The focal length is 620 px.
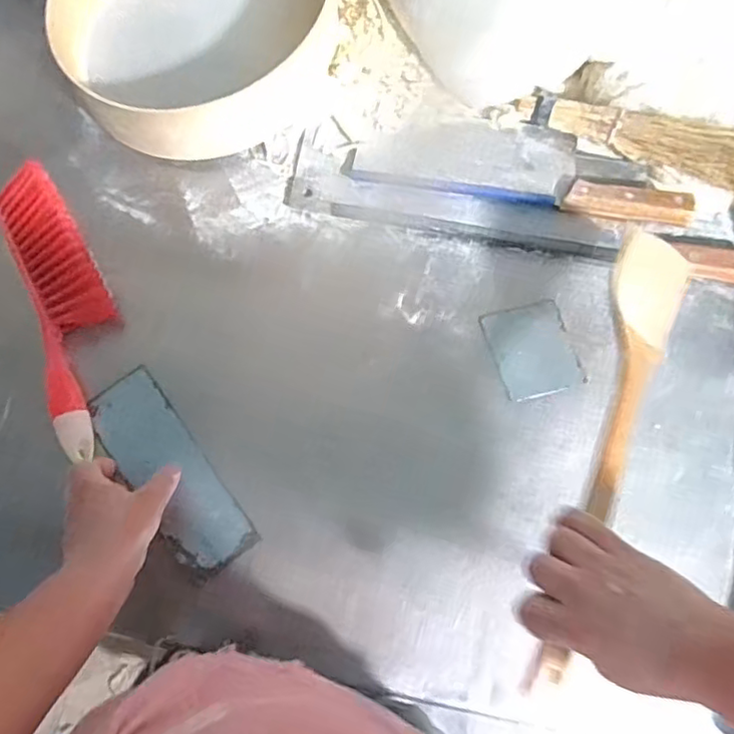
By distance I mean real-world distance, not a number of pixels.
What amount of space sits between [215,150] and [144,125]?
0.07 metres

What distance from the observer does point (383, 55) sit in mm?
654

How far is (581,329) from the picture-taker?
620 mm

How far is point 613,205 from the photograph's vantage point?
633 millimetres

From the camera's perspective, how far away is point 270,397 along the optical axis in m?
0.57

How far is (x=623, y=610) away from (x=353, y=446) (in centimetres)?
24.7

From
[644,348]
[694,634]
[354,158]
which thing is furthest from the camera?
[354,158]

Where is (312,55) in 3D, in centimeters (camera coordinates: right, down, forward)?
(-6.0, -33.1, 65.4)

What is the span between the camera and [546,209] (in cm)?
64.3

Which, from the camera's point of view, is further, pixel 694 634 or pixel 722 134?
pixel 722 134

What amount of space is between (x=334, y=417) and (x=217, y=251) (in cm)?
21.2

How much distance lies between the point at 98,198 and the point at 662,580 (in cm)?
60.8

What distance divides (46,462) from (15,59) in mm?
492

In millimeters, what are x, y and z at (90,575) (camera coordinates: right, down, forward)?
(-192, 144, 413)

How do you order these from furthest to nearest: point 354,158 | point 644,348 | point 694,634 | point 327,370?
point 354,158 > point 327,370 > point 644,348 > point 694,634

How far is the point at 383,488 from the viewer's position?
56.7 cm

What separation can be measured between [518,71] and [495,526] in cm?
44.8

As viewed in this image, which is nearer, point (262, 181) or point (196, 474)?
point (196, 474)

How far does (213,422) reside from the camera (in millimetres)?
565

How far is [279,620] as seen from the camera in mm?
525

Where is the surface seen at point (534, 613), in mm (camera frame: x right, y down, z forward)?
(111, 166, 437)

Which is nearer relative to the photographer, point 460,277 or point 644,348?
point 644,348

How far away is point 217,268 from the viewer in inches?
24.29
